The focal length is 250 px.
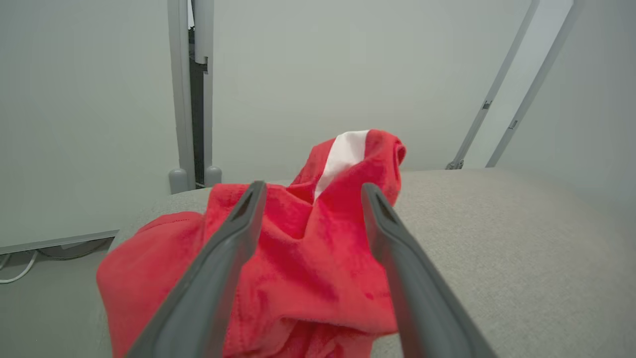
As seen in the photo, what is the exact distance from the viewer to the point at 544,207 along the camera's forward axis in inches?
17.90

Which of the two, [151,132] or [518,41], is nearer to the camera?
[151,132]

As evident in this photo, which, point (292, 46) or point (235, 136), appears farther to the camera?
point (235, 136)

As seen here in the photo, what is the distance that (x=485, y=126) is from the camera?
40.20 inches

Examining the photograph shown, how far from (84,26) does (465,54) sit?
996 millimetres

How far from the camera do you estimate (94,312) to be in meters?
0.214

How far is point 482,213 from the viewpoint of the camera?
0.393 meters

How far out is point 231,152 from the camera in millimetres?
627

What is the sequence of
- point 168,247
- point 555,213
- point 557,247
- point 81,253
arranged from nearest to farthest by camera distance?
1. point 168,247
2. point 557,247
3. point 555,213
4. point 81,253

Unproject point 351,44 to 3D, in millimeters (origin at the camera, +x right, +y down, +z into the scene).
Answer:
(92, -337, 607)

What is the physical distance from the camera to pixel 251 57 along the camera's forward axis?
527mm

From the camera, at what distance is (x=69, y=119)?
438 mm

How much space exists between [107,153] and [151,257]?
490 millimetres

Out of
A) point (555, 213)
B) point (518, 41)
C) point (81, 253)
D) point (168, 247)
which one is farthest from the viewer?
point (518, 41)

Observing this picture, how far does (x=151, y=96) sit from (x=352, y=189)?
49.8 centimetres

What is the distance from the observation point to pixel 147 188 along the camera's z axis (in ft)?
1.887

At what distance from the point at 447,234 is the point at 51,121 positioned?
698 millimetres

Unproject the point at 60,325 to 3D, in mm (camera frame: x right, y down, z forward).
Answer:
(-517, 300, 461)

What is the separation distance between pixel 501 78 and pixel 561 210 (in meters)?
0.721

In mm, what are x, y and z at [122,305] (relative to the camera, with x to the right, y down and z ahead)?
(-109, 72, 133)

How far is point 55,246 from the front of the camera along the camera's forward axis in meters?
0.589

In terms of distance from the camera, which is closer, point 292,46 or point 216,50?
point 216,50

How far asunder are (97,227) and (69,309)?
18.0 cm
